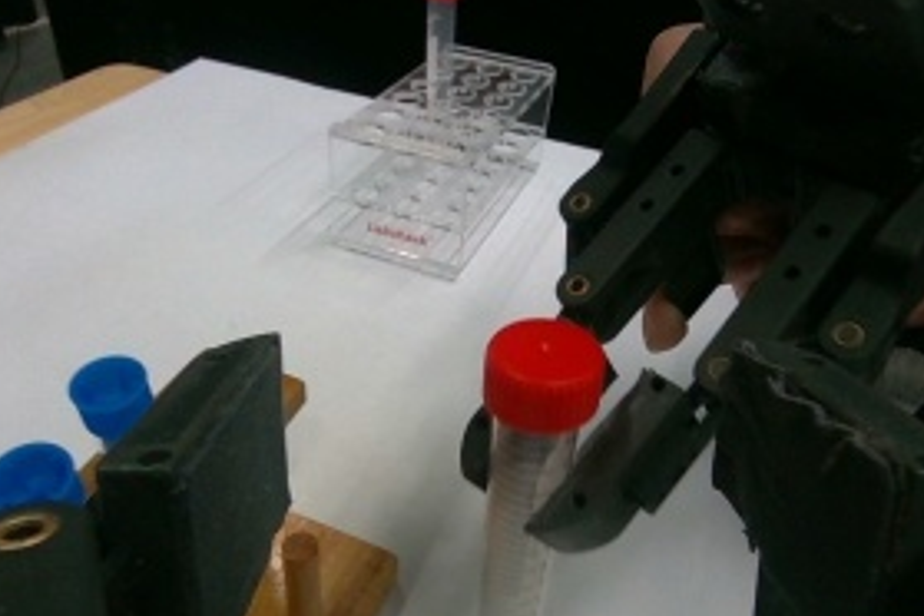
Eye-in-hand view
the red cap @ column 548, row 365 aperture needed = 20 millimetres.
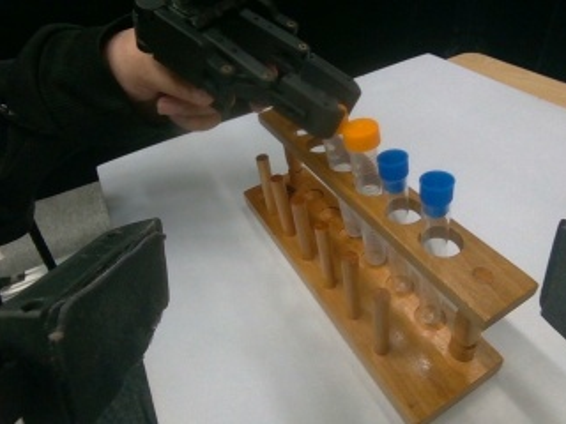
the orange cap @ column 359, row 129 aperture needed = 20 millimetres.
